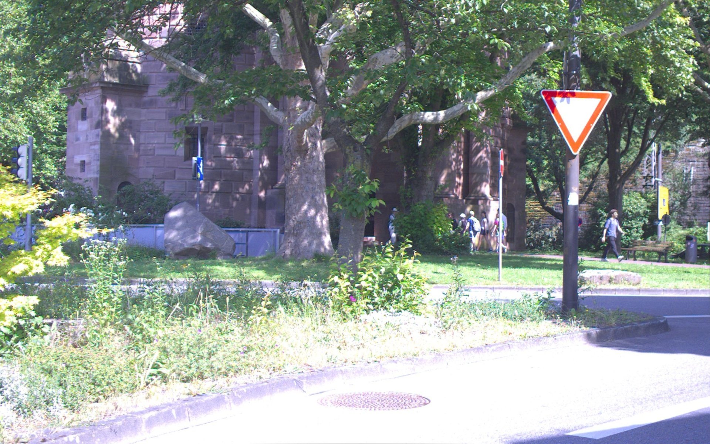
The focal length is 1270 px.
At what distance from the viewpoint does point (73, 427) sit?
777 cm

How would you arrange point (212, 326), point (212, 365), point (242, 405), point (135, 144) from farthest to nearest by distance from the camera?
point (135, 144), point (212, 326), point (212, 365), point (242, 405)

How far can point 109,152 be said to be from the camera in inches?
1986

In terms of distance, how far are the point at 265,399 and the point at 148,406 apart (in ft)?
3.58

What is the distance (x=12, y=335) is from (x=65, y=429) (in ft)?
12.4

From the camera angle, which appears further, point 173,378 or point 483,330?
point 483,330

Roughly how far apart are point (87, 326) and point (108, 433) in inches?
170

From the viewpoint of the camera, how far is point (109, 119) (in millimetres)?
50626

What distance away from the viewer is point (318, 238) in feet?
99.8

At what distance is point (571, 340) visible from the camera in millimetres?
12724

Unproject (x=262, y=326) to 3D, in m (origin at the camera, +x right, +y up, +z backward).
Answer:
(-0.85, -1.03, -11.97)

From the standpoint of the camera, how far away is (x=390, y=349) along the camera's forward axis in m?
11.4

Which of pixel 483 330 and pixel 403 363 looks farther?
pixel 483 330

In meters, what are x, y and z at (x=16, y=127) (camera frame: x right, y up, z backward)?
(-19.39, 5.17, -73.17)

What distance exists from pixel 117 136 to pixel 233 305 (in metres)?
37.8

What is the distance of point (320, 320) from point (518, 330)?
6.59ft

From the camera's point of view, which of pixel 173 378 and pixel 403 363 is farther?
pixel 403 363

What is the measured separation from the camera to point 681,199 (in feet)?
259

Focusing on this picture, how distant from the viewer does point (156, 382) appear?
9.39 m

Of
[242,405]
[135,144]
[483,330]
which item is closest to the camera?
[242,405]

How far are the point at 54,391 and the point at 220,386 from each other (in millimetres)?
1431

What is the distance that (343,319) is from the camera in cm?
1219

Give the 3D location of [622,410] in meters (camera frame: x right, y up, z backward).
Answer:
(1.98, -1.40, -9.29)
